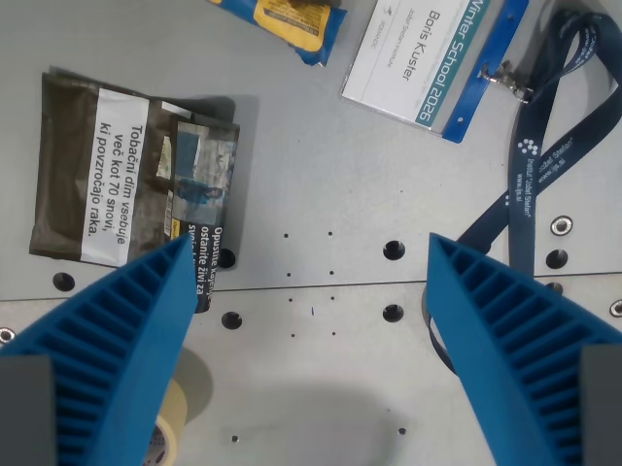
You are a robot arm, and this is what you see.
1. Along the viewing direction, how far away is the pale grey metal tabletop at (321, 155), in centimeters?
Around 45.1 centimeters.
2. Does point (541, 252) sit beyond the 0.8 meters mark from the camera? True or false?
False.
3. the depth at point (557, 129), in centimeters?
Around 44.1 centimeters.
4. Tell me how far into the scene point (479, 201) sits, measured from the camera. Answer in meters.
Around 0.467 meters.
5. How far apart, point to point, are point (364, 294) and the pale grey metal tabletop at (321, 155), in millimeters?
Around 129 millimeters.
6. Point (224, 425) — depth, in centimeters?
Around 56.0 centimeters.
